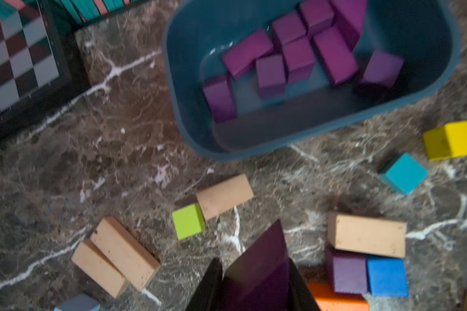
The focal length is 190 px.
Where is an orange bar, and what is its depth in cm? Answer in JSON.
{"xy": [344, 309], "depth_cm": 16.8}
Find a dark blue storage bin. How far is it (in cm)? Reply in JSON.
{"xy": [409, 28], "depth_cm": 18.0}
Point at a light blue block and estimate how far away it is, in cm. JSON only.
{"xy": [404, 174], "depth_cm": 18.8}
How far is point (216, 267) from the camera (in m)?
0.085
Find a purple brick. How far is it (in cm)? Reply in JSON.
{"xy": [255, 46], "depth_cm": 22.4}
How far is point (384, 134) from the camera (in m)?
0.208
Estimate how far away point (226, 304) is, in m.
0.073
